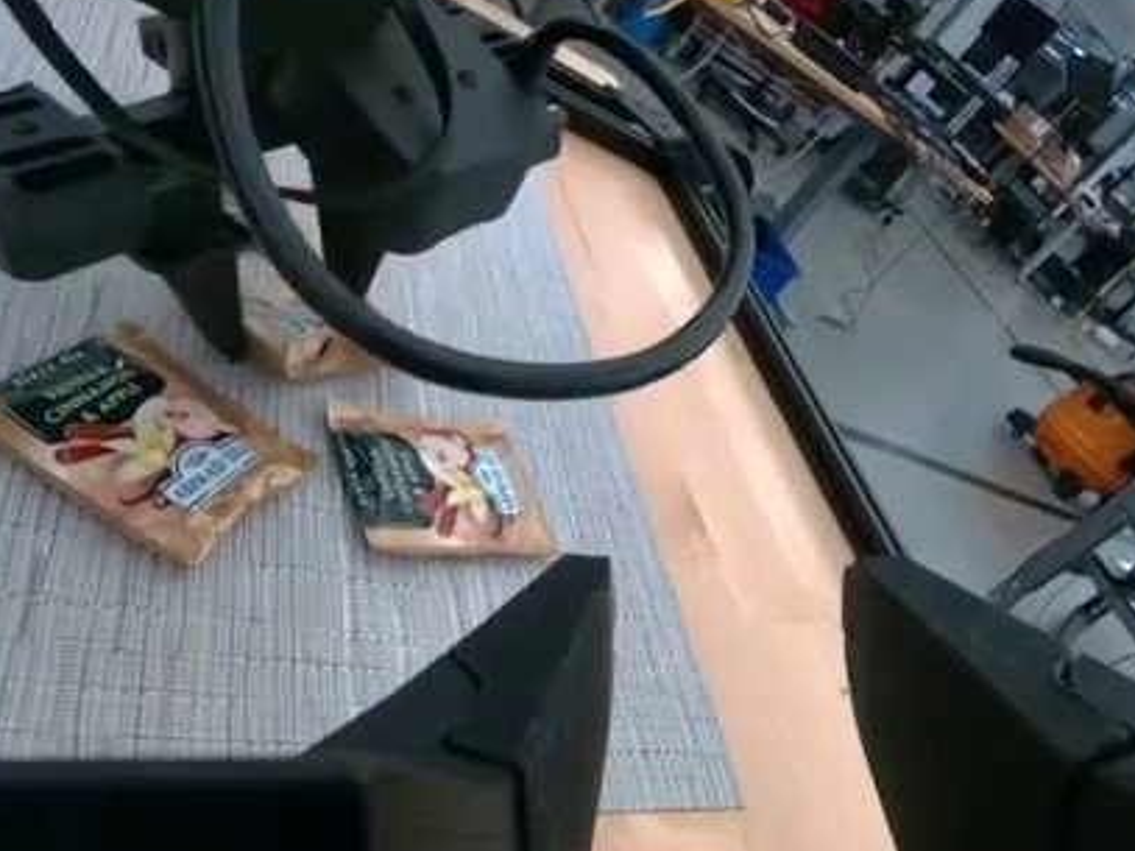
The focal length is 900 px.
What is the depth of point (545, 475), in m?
0.370
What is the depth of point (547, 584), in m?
0.091
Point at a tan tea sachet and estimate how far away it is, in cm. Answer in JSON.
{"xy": [107, 417], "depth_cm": 25.6}
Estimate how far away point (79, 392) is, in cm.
25.6
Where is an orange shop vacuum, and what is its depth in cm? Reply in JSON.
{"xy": [1102, 433], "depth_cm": 361.9}
